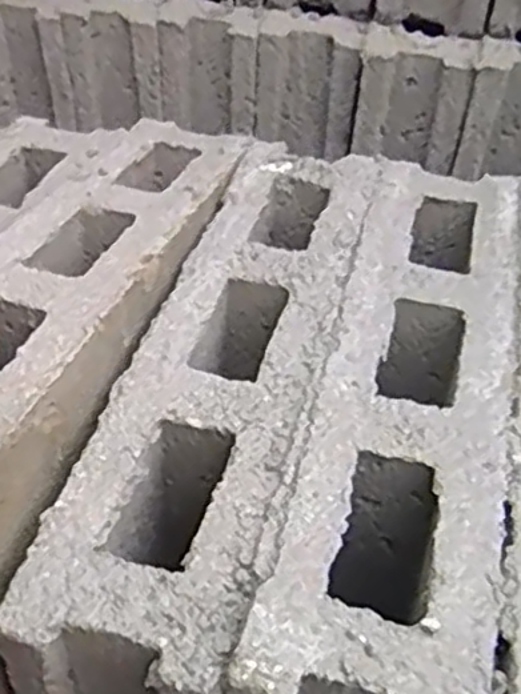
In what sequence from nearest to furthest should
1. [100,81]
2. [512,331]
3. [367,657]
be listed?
[367,657] → [512,331] → [100,81]

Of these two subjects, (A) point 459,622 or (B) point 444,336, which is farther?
(B) point 444,336

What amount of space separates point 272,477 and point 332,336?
3.98 inches

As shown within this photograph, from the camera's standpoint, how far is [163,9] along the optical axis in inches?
31.02

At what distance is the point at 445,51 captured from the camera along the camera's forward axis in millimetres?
742

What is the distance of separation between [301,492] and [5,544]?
132mm

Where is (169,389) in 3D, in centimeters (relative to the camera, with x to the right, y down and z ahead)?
(-4.7, 2.2, 42.0)

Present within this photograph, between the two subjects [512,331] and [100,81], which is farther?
[100,81]

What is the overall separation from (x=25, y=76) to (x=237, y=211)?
0.438 m

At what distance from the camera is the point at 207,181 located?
0.558 m

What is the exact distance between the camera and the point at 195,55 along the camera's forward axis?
31.74 inches

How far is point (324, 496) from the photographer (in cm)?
37.0

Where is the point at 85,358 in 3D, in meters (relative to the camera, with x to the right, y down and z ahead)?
(-0.085, 0.006, 0.397)

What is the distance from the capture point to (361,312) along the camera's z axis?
1.529ft

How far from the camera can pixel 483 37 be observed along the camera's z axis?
74.4cm

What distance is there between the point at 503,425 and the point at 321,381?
8.9 centimetres

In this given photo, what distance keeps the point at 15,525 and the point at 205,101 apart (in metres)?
0.578

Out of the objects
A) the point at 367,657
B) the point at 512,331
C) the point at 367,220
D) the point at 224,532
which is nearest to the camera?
the point at 367,657

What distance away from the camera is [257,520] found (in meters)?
0.365

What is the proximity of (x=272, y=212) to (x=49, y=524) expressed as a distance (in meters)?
0.315

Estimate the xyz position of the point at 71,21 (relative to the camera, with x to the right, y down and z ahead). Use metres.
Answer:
(-0.185, -0.317, 0.796)

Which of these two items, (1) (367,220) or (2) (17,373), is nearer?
(2) (17,373)

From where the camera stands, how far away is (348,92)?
790 millimetres
